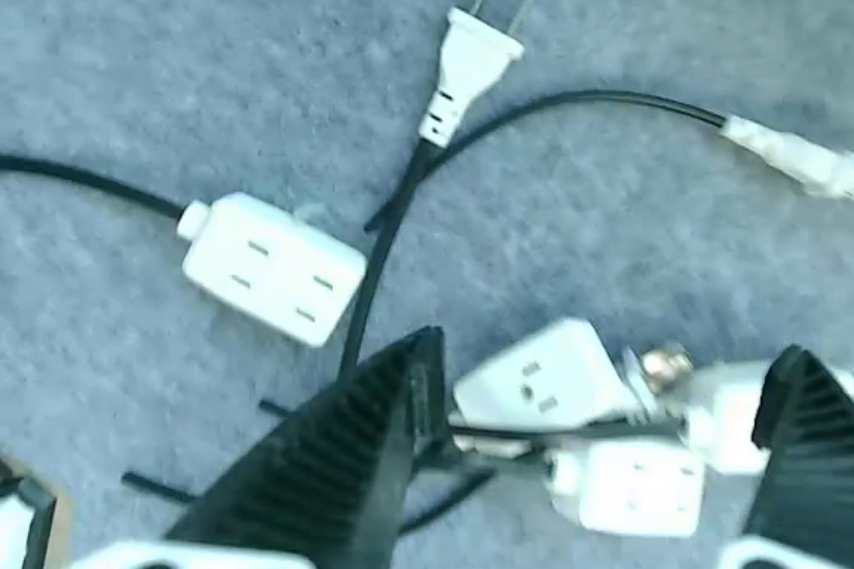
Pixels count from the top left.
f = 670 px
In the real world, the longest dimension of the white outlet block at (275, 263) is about 0.056 m.
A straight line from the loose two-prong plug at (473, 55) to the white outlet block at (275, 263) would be 0.087 m long.
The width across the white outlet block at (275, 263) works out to 0.033 m.
